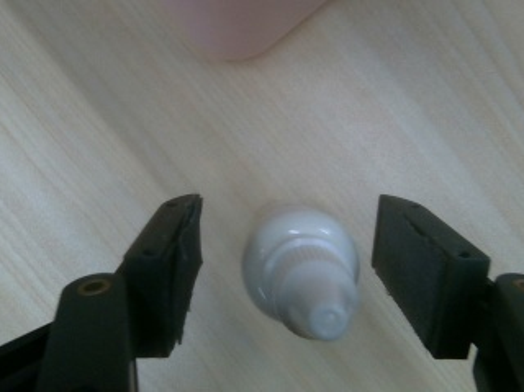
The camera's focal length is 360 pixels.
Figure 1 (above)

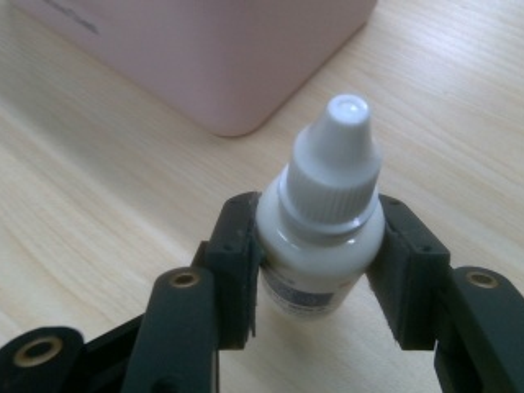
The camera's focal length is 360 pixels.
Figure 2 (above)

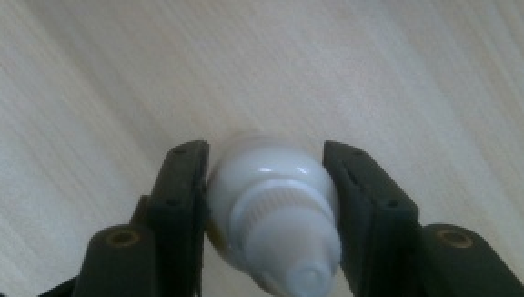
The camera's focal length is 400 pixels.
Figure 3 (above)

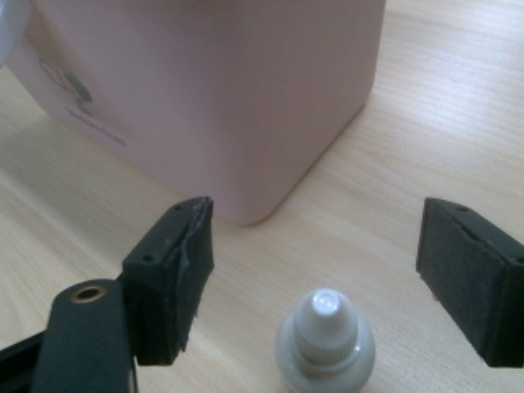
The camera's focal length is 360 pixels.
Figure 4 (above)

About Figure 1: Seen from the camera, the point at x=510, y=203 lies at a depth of 13.9 centimetres.
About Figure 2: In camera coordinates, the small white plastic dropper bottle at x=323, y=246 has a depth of 7.8 centimetres.
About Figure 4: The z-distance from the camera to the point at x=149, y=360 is 7.2 centimetres.
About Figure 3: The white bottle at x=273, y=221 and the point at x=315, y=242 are 0.9 centimetres apart.
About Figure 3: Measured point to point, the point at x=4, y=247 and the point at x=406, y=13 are 16.2 centimetres apart.
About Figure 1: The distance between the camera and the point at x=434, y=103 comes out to 13.6 centimetres.
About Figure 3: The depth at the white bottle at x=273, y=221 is 7.5 centimetres.
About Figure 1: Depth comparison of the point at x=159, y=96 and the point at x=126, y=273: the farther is the point at x=159, y=96.
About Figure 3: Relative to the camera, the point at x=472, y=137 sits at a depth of 14.7 centimetres.
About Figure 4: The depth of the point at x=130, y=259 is 7.0 centimetres.
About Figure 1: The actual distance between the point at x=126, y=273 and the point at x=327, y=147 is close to 9.2 centimetres.
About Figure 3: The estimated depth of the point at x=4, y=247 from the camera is 13.1 centimetres.
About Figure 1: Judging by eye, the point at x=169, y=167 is 13.7 centimetres from the camera.
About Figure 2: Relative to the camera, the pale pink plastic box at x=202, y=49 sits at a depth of 12.8 centimetres.
